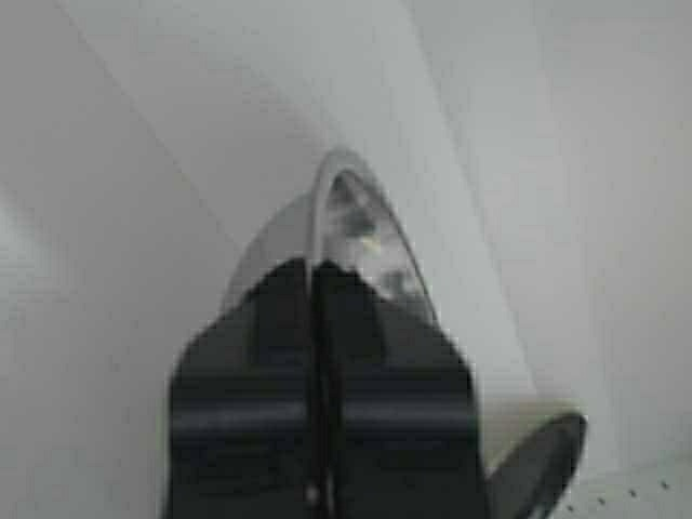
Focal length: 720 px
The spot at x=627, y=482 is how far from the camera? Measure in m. 0.652 metres.
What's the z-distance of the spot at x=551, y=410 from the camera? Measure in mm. 586 millimetres.
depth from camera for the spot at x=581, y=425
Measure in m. 0.576 metres.
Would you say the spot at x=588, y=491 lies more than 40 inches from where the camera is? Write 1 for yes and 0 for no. 0
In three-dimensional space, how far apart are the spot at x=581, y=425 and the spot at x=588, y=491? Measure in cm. 11.9 centimetres.
